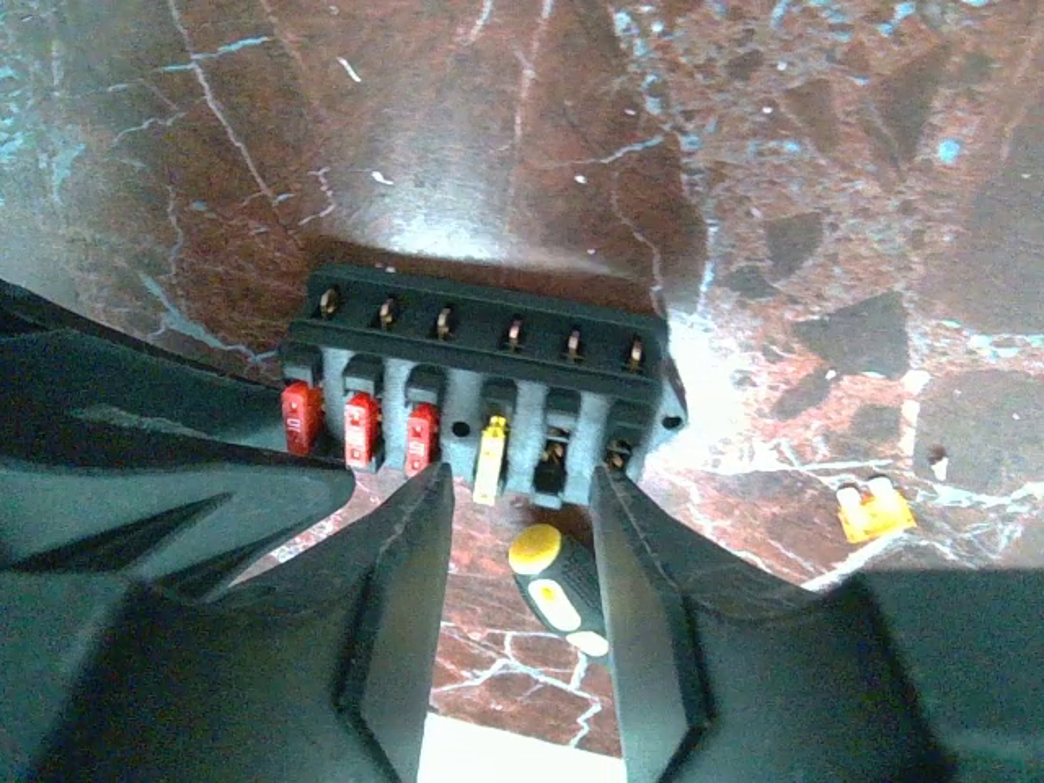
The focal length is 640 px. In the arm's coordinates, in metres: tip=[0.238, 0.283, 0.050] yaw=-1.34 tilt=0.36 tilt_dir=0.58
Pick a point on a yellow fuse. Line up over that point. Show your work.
Yellow fuse: pixel (495, 436)
Spot straight below the gripper: (504, 466)
Error right in the picture: about -0.002 m
Error up in the picture: about 0.009 m
Picture right, in the arm's axes = (cos(yaw), sin(yaw)) = (cos(-1.34), sin(-1.34)) = (0.229, -0.973)
Picture up, in the arm's axes = (-sin(yaw), cos(yaw)) = (0.973, 0.229)
Move = error right * picture right + error up * picture up = -0.002 * (0.229, -0.973) + 0.009 * (0.973, 0.229) = (0.008, 0.004) m
Target = tip + move = (0.238, 0.283) + (0.008, 0.004) = (0.246, 0.287) m
Distance to move = sqrt(0.008^2 + 0.004^2) = 0.009 m
Lined up already (within 0.02 m)? 0.009 < 0.02, so yes
